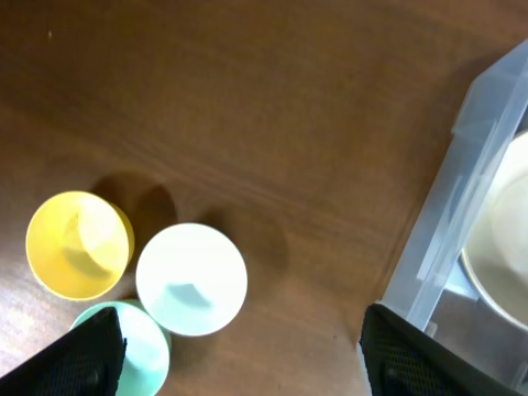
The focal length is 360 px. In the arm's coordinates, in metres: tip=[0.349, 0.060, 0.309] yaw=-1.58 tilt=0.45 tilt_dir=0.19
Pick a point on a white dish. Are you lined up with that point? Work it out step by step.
White dish: pixel (190, 275)
Going straight down, the gripper lands at: (272, 223)
Gap right in the image ≈ -0.095 m
Gap up in the image ≈ -0.064 m
Image right, in the arm's axes = (cos(yaw), sin(yaw)) = (cos(-1.58), sin(-1.58)) = (-0.009, -1.000)
Image up, in the arm's axes = (-sin(yaw), cos(yaw)) = (1.000, -0.009)
Move = gap right × image right + gap up × image up = -0.095 × (-0.009, -1.000) + (-0.064) × (1.000, -0.009) = (-0.063, 0.096) m
New position = tip + move = (0.349, 0.060) + (-0.063, 0.096) = (0.286, 0.156) m
Distance to move = √((-0.063)² + 0.096²) = 0.115 m
Lined up (within 0.02 m)? 0.115 ≥ 0.02, so no
